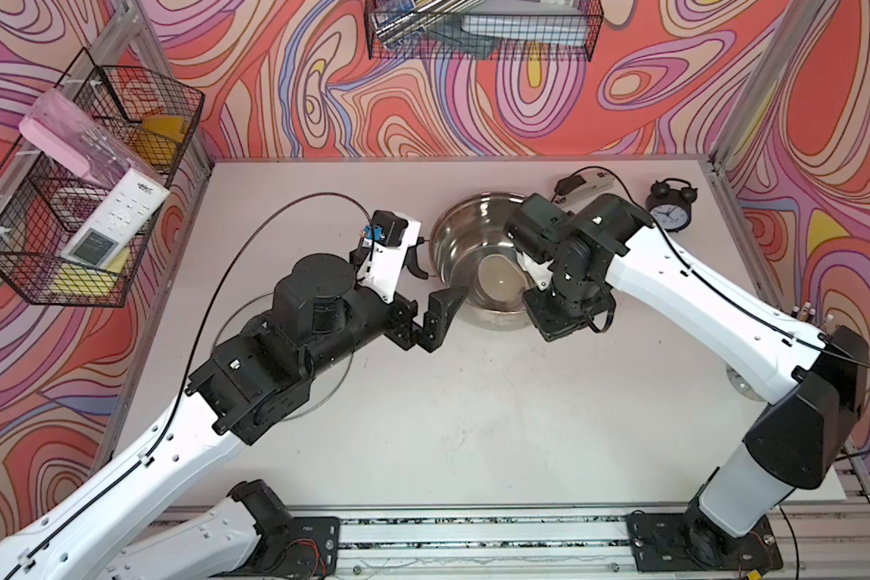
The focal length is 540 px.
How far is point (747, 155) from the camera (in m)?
1.176
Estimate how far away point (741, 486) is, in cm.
57.1
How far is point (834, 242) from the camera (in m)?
0.919
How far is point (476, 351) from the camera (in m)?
0.938
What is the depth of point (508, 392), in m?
0.894
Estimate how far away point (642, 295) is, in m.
0.524
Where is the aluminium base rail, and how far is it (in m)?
(832, 565), 1.227 m
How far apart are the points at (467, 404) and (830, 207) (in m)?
0.702
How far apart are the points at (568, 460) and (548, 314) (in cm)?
30.0
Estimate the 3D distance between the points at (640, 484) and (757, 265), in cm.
53.1
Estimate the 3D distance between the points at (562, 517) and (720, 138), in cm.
88.2
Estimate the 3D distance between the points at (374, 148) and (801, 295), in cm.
91.0
